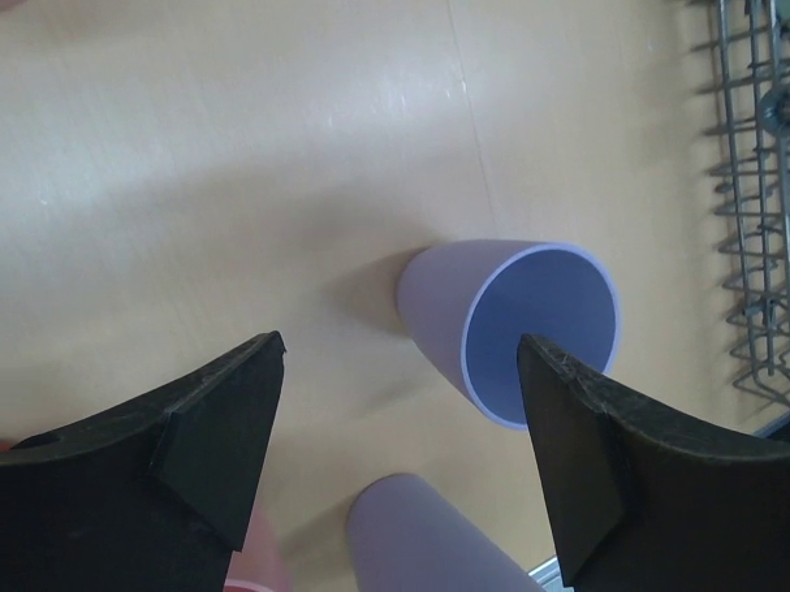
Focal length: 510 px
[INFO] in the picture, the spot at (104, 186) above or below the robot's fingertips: above
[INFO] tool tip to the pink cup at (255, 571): 10.7cm
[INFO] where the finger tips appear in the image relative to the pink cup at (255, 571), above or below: above
